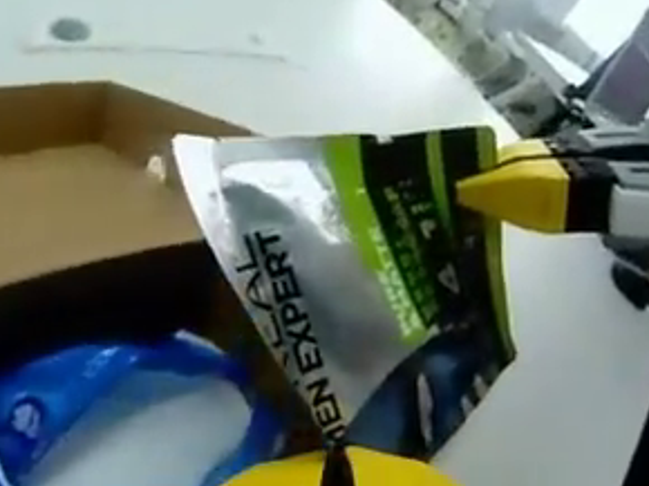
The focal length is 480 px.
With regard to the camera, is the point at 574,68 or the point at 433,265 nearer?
the point at 433,265

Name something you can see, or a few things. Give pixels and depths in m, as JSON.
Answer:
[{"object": "pouch", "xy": [356, 269], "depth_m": 0.143}]

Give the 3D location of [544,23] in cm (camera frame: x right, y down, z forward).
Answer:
(216.9, -218.0, 396.8)

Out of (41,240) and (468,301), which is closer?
(41,240)

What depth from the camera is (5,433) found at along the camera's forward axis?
0.420 ft

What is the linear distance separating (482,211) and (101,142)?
22.5 cm

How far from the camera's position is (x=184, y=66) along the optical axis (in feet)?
1.302

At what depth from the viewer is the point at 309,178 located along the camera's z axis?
144 millimetres

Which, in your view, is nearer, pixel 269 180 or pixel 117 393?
pixel 269 180

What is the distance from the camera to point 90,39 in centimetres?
35.5

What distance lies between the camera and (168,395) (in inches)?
6.88

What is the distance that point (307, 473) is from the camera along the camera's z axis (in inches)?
3.69

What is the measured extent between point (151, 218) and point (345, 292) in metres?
0.091

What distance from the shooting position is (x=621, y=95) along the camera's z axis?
78.1 centimetres

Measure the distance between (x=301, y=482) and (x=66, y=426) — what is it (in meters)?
0.105

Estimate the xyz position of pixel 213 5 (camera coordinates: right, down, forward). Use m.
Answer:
(-0.133, -0.281, 0.503)

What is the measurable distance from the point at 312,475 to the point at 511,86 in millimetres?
2501

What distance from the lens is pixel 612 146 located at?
18.7 centimetres
